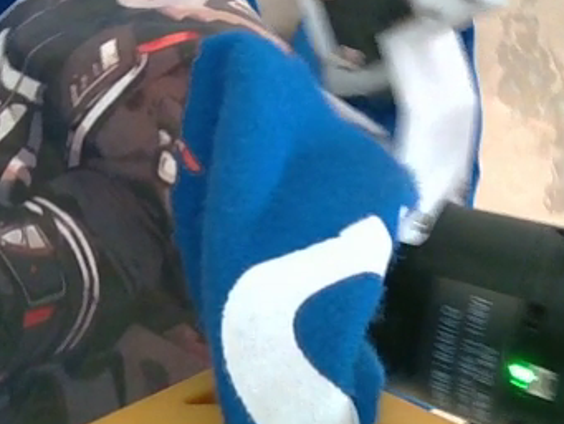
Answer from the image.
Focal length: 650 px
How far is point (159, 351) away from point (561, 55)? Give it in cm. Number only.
45.8
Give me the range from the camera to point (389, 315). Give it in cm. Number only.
17.0
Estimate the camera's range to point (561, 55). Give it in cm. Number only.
48.7
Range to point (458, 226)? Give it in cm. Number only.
17.4
